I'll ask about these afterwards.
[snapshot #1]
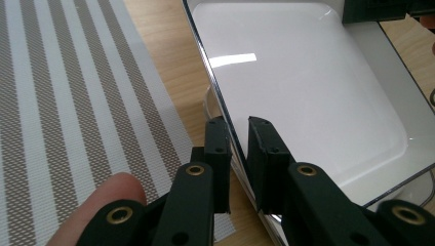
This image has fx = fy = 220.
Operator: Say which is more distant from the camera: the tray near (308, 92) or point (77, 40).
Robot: point (77, 40)
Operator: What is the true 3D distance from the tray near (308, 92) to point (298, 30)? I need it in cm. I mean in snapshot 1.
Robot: 5.4
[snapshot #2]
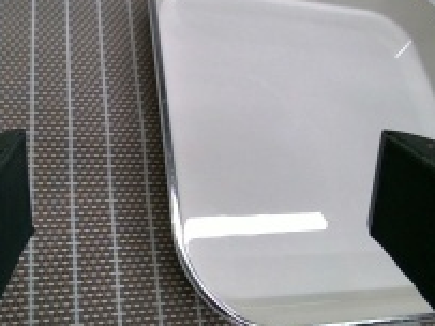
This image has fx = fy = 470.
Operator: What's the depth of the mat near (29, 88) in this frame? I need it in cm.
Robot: 15.3
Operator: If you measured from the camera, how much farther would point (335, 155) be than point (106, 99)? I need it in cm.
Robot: 3.1
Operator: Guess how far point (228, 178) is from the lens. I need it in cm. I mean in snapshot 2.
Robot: 17.1
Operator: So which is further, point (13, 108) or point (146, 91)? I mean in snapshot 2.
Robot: point (146, 91)
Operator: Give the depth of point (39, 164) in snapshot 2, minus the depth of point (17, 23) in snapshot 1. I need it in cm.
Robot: -4.9
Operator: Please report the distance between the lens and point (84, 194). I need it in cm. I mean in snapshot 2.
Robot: 14.8
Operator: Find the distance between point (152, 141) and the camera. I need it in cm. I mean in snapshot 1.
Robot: 16.4
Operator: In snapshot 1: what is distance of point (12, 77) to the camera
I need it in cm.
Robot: 16.6
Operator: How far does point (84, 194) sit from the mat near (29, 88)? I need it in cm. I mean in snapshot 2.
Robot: 4.2
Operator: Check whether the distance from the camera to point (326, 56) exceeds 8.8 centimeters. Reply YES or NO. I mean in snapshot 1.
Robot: YES
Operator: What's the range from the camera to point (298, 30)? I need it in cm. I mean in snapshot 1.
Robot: 17.4
